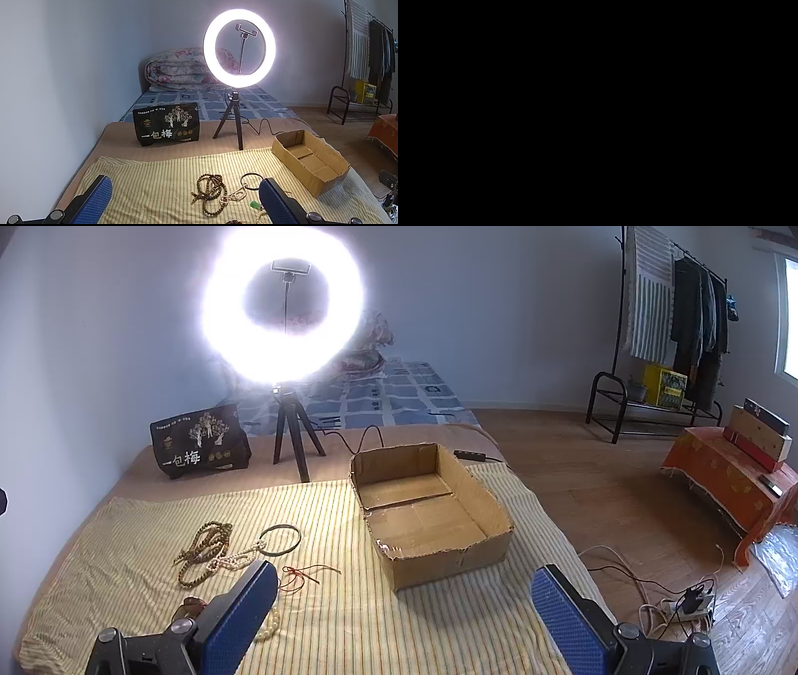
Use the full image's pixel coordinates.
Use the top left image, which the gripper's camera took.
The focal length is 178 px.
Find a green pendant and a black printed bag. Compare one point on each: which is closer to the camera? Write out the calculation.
Green pendant: at (255, 204), depth ≈ 38.2 cm
Black printed bag: at (166, 124), depth ≈ 63.4 cm
Compare the depths: 38.2 < 63.4
Answer: green pendant
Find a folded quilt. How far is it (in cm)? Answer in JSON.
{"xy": [177, 69], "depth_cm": 131.1}
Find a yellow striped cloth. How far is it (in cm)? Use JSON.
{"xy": [154, 204], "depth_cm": 40.5}
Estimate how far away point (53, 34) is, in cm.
36.5
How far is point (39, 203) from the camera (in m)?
0.32
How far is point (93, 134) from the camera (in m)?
0.66
